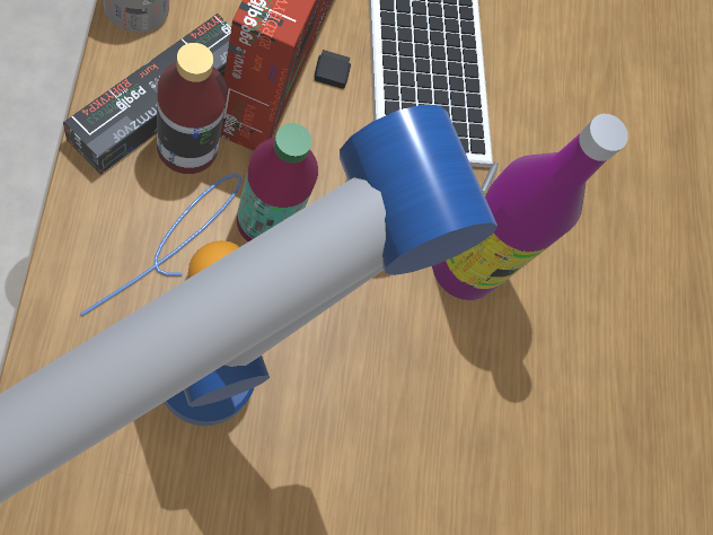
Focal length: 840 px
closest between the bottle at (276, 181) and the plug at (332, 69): bottle
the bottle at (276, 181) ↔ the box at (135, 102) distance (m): 0.201
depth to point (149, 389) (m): 0.447
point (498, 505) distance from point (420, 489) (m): 0.079
